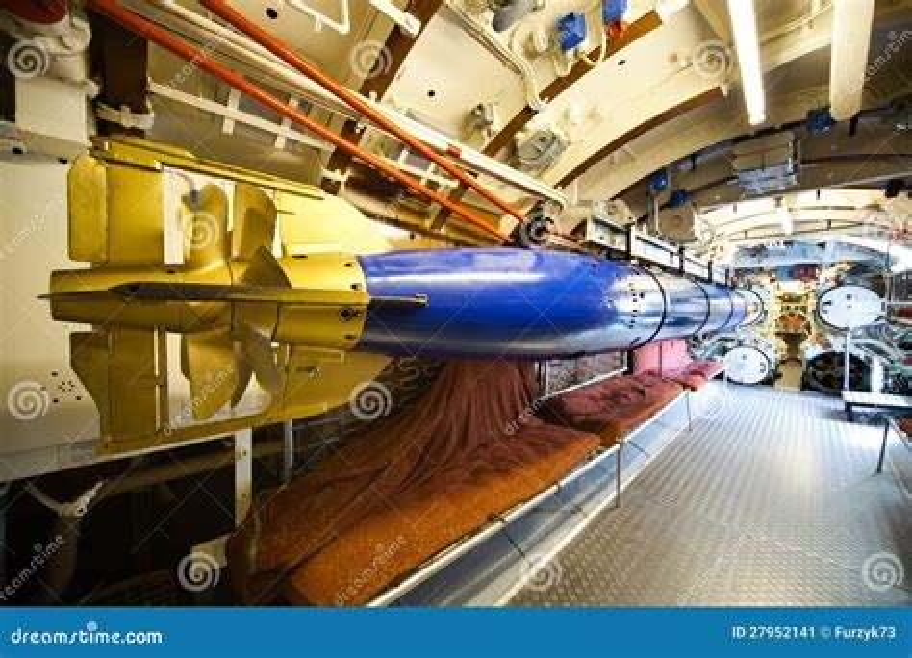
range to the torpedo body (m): 2.8
